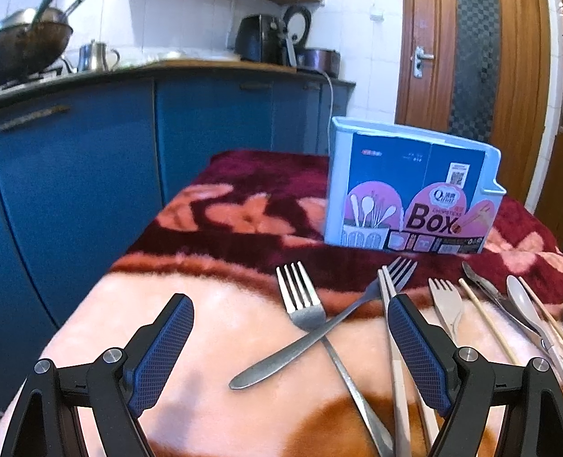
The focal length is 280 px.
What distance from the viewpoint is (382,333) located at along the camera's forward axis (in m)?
0.165

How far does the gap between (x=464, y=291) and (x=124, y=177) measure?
628mm

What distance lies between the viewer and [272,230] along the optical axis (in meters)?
0.307

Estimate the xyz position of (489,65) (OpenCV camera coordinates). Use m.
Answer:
(1.070, -0.843, 0.954)

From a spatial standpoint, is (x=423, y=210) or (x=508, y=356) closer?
(x=508, y=356)

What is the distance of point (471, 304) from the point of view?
18.0 cm

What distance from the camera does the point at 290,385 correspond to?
134 mm

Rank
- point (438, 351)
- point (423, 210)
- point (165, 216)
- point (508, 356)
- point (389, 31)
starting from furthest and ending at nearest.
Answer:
point (389, 31) > point (165, 216) > point (423, 210) > point (508, 356) > point (438, 351)

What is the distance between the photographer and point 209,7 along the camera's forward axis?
1010mm

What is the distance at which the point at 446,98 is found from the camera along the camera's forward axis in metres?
1.163

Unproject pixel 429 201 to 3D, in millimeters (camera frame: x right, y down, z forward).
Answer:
(128, -23, 218)

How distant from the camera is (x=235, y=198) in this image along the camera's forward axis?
0.344 meters

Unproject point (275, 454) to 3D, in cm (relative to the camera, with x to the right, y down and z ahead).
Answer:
(-0.4, 10.6, 9.9)

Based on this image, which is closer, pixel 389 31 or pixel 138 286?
pixel 138 286

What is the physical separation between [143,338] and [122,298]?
5.15 inches

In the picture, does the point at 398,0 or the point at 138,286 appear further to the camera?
the point at 398,0

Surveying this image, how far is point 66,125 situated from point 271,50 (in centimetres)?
96.2

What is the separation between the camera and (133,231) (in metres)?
0.603

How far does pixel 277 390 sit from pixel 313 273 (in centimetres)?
10.5

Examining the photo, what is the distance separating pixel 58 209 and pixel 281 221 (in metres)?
0.452

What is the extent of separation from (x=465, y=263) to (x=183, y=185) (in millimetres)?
658

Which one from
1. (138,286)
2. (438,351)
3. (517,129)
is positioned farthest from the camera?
(517,129)

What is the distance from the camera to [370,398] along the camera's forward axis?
12.5 cm
